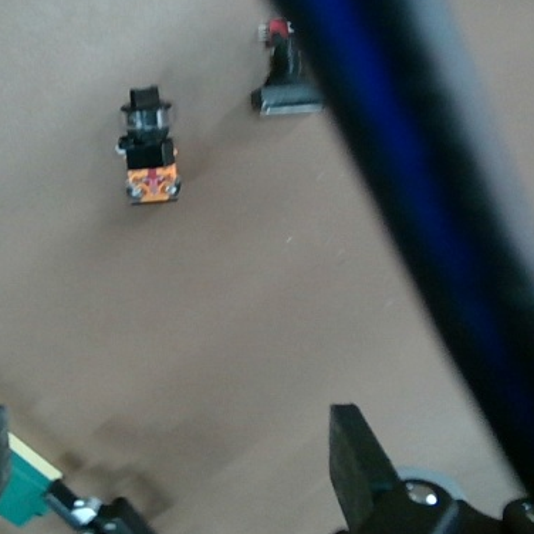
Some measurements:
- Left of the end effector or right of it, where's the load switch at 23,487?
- left
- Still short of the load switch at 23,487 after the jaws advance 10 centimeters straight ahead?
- yes
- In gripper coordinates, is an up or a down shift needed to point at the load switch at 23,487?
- down
